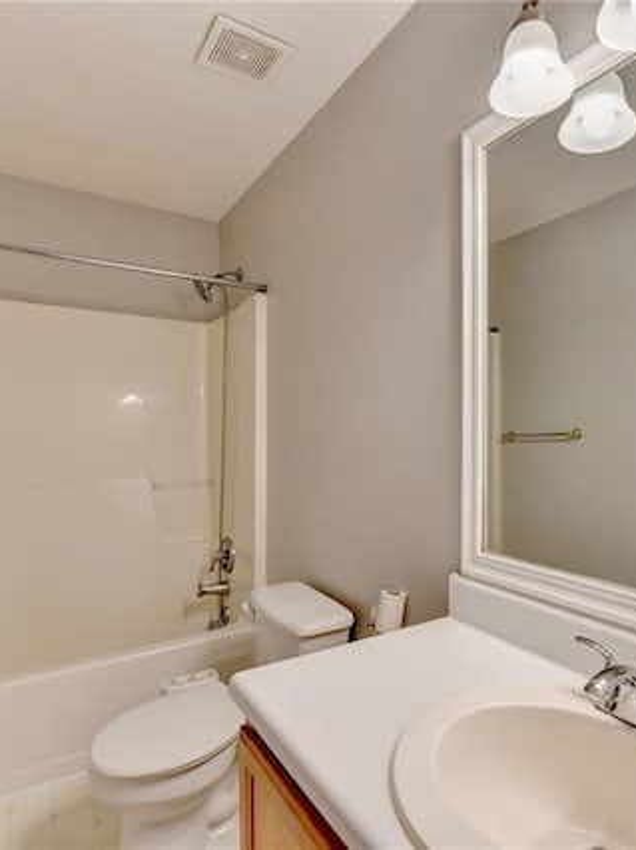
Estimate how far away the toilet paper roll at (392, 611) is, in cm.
129.7
